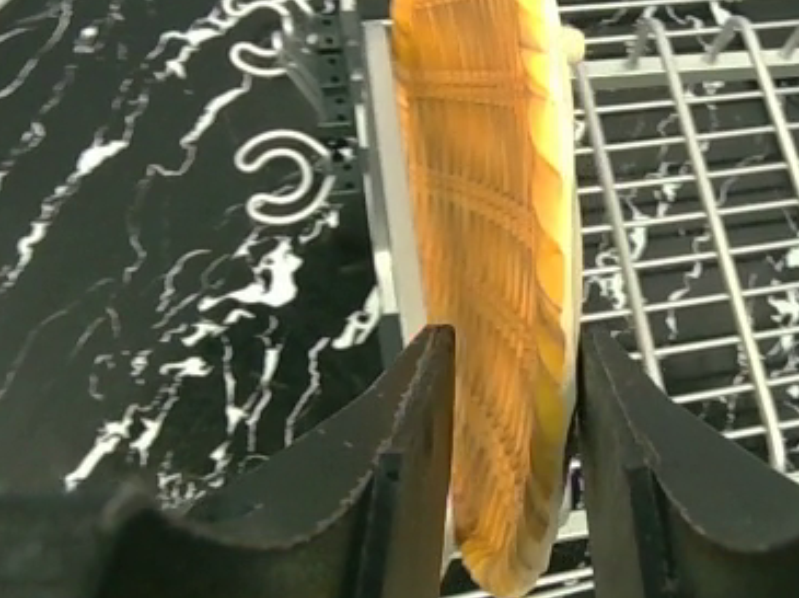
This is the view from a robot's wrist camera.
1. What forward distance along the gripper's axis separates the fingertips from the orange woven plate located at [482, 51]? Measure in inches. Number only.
3.3
